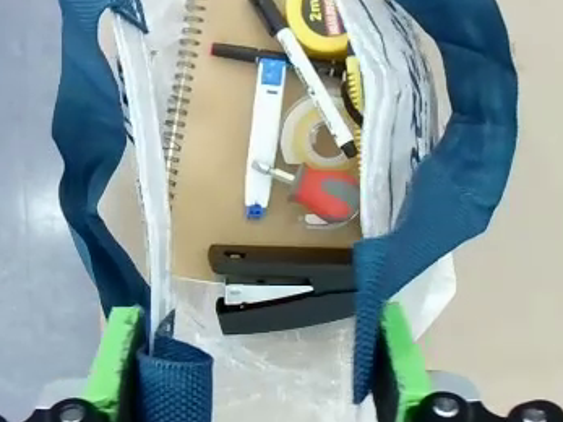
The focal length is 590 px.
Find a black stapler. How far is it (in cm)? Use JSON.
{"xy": [281, 289], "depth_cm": 42.1}
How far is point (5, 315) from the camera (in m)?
1.41
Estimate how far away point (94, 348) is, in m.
1.38
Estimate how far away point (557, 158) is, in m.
0.40
